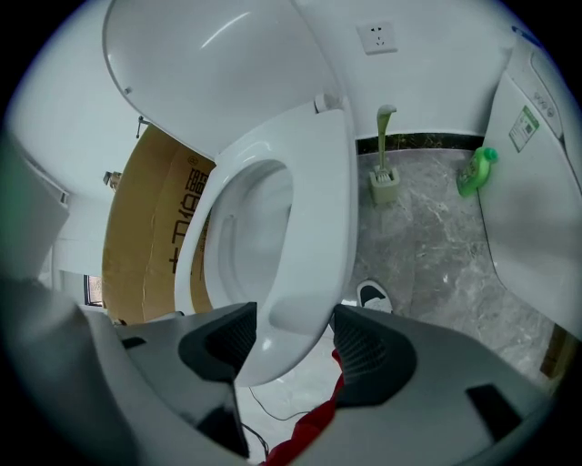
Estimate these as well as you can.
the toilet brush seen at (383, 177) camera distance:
15.2 in.
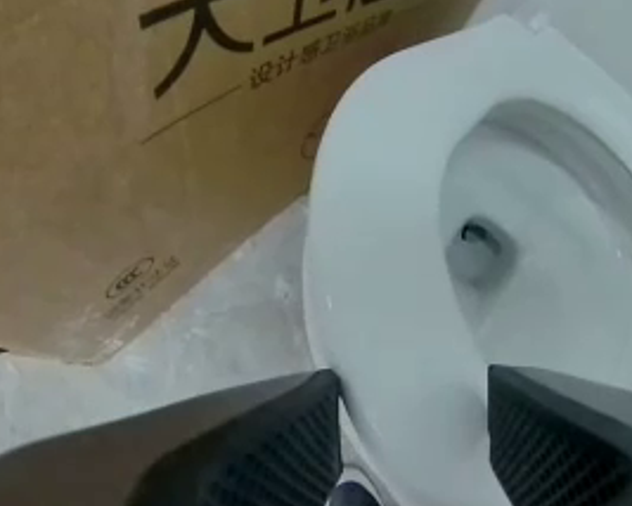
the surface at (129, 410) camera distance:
20.7 in.
